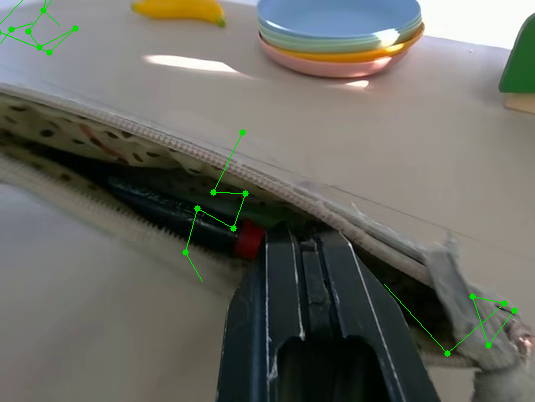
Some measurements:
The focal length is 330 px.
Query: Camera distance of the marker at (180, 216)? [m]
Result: 0.115
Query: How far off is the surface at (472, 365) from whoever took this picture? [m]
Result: 0.072
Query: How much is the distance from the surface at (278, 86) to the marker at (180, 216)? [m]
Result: 0.287
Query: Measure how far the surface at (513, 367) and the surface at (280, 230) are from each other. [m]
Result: 0.055
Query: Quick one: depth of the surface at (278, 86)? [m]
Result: 0.366
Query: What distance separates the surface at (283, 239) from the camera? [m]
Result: 0.076
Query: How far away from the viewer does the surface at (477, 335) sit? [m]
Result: 0.068
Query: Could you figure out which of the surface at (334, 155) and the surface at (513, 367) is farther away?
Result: surface at (334, 155)
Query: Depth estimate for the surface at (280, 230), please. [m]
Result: 0.080
